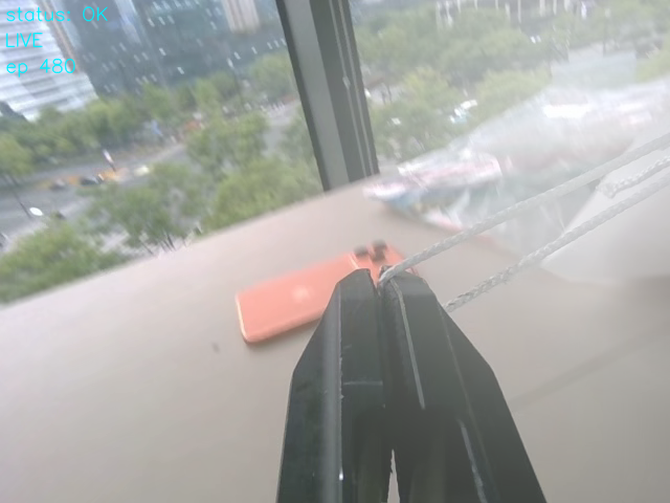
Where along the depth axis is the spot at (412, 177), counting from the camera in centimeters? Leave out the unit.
48.6

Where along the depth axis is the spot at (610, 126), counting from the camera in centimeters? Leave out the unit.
40.1

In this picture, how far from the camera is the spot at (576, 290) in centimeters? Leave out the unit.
29.7

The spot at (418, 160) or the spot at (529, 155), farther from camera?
spot at (418, 160)

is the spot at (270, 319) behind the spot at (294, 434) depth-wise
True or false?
True

